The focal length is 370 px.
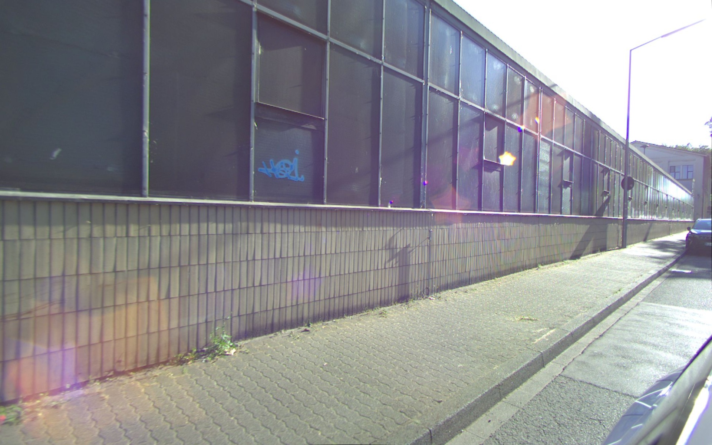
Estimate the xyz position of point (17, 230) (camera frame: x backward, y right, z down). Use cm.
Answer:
(-245, -222, 8)

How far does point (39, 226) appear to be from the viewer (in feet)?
8.28

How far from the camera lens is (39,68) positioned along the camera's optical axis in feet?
8.70

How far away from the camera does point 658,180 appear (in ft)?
76.3

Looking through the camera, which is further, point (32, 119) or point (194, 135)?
point (194, 135)

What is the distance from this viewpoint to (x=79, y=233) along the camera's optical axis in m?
2.67

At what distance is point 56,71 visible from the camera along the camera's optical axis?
2652mm

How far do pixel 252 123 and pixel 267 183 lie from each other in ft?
2.03

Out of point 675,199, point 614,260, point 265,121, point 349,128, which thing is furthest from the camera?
point 675,199

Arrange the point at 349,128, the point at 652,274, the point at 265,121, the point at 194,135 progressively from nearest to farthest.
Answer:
the point at 194,135 → the point at 265,121 → the point at 349,128 → the point at 652,274

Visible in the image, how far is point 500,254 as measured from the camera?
7578mm

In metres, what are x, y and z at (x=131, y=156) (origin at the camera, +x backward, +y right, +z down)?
(-3.00, -1.79, -0.48)

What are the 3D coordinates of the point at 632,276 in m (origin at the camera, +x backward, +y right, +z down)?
(-8.36, 6.39, 1.26)

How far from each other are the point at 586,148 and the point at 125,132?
13.5 metres

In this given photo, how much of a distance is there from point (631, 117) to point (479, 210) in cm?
1327

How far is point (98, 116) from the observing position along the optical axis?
2874 mm

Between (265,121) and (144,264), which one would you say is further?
(265,121)

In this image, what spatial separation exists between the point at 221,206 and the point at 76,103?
131 cm

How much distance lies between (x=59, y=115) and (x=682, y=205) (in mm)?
45924

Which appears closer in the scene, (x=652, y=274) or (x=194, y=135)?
(x=194, y=135)

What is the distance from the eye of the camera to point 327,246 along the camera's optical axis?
4.33 metres

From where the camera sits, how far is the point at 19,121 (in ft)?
8.37

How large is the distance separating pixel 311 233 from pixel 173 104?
1843mm
